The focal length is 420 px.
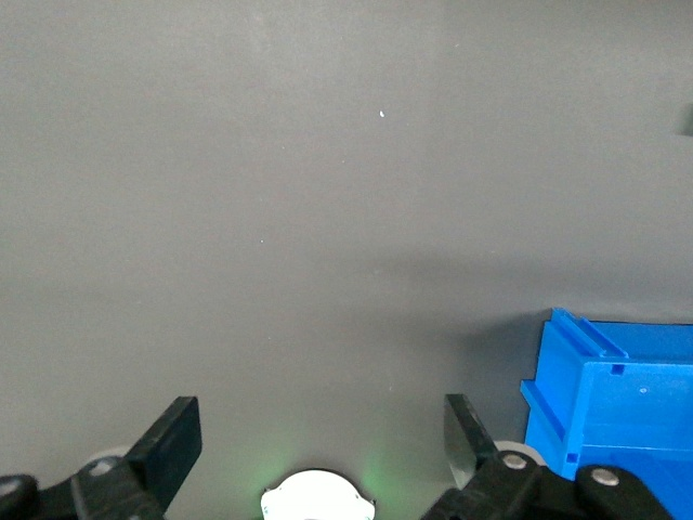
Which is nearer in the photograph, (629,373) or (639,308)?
(629,373)

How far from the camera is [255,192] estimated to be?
21.40 inches

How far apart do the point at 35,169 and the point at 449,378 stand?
24.82 inches

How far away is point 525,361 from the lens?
59.6 cm

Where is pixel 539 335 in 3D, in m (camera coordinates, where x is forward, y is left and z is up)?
(0.584, -0.265, -0.099)

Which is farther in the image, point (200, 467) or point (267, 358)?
point (200, 467)

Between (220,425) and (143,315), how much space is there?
0.20 metres

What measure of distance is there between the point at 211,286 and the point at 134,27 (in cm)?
32.9

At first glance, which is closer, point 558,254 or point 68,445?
point 558,254

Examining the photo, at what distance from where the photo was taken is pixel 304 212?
548mm

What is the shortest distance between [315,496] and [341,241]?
401 mm

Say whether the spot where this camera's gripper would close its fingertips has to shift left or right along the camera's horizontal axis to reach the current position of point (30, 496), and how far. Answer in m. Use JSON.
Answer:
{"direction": "left", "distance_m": 0.064}

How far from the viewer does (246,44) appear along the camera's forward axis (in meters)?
0.49

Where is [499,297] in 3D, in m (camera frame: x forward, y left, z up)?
(0.571, -0.204, -0.045)

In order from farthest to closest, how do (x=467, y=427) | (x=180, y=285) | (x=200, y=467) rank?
1. (x=200, y=467)
2. (x=180, y=285)
3. (x=467, y=427)

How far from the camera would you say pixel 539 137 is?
0.51 metres

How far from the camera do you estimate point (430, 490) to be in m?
0.67

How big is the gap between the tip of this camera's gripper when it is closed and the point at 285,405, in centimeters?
49.9

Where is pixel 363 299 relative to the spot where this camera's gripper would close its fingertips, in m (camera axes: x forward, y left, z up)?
(0.415, -0.029, 0.014)

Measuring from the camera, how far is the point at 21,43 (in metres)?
0.50

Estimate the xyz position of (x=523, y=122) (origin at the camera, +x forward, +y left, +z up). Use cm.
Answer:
(50.7, -21.1, 17.2)

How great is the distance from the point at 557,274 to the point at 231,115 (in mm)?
470

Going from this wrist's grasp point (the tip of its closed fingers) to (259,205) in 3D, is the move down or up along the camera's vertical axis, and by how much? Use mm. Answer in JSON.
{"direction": "up", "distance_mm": 140}

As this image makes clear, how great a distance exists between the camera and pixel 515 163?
0.52m

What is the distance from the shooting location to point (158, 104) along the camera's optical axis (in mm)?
516

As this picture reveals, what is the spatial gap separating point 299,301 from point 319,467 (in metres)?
0.28

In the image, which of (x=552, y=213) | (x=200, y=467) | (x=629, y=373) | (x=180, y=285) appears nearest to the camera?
(x=629, y=373)
